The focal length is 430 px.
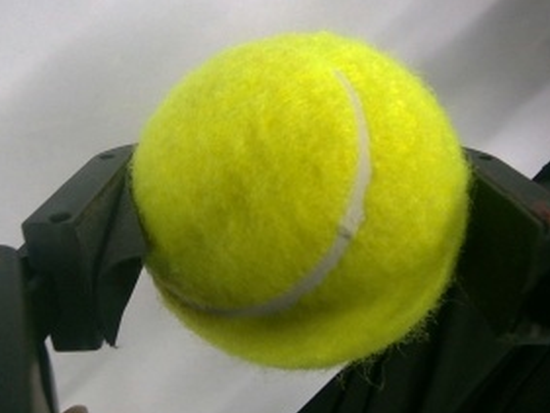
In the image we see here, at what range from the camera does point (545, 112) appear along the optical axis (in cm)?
25.5

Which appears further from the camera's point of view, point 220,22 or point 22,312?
point 220,22

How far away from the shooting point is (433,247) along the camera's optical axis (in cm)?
8.2

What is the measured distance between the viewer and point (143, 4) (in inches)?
5.99

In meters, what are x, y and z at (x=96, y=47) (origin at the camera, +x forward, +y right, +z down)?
(0.145, -0.062, -0.055)

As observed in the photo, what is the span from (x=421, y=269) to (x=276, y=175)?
0.109 feet

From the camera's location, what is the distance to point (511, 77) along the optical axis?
24.0 centimetres

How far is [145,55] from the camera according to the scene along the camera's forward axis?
15.3cm

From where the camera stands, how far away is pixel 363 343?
3.35 inches

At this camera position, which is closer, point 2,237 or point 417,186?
point 417,186

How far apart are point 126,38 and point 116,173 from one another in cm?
7.8

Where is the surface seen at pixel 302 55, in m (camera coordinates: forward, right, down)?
(0.085, 0.006, -0.030)

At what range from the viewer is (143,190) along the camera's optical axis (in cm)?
9.1

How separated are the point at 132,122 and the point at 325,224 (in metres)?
0.102

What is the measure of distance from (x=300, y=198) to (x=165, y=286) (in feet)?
0.120

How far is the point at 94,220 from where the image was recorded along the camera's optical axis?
3.14 inches

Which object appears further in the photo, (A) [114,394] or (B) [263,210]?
(A) [114,394]

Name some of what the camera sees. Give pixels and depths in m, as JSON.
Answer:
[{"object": "ball", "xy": [298, 198], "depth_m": 0.076}]
